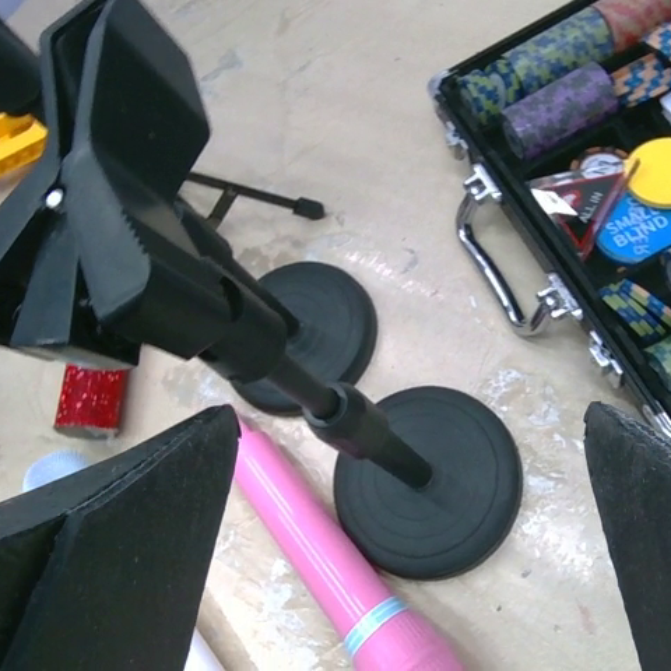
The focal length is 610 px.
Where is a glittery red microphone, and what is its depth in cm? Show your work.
Location: (94, 387)
Opposite edges: (60, 397), (120, 406)
Span in the image = √((120 - 60)² + (406 - 397)²) = 61 px
Actual span ≈ 3.9 cm
Distance = focal length · actual span / span in the image = 610 · 3.9 / 61 = 39.0 cm
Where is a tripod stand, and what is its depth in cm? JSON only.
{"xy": [94, 273], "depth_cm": 10.5}
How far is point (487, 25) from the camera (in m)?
0.488
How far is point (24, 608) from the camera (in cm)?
6.3
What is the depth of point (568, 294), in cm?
33.7
